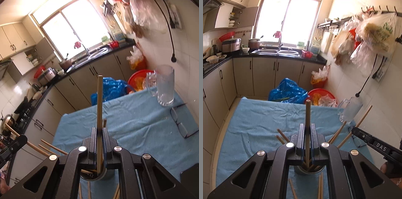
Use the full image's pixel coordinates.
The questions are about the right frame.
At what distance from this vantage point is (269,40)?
1490mm

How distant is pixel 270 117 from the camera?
42.9 centimetres

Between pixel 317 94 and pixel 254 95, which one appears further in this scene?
pixel 254 95

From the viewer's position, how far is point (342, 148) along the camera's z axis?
1.197 feet

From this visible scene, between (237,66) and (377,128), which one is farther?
(237,66)

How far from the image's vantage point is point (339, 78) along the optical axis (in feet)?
3.122

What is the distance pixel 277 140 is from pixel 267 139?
0.138 ft

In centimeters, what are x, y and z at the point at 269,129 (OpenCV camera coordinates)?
(-14.3, 13.0, 37.3)

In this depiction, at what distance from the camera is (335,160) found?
5.7 centimetres

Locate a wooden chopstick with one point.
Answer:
(308, 113)

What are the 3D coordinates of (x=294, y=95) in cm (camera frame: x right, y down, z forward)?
(-6.6, -3.3, 74.7)

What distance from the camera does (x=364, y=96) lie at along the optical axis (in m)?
0.602

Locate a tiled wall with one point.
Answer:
(392, 95)

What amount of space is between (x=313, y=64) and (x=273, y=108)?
1.034 meters

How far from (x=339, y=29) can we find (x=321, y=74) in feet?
2.234

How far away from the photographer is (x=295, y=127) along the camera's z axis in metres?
0.417

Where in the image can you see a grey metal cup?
[299, 171]

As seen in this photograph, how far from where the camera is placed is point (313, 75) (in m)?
1.201

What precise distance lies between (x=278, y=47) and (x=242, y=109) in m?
1.358

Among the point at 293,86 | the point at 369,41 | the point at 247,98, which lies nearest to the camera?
the point at 369,41
